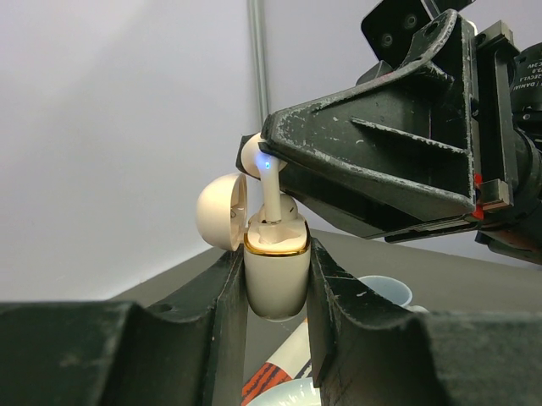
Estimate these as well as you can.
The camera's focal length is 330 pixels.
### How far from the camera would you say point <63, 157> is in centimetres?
About 60.5 cm from the camera.

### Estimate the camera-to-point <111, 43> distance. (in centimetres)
About 64.7 cm.

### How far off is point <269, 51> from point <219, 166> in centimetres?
Around 36.9 cm, point to point.

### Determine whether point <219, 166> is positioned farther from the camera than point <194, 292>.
Yes.

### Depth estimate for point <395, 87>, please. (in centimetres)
That's 13.3 cm.

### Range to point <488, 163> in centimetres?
The depth is 13.6 cm.

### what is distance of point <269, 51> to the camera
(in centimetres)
95.7 cm, roughly.

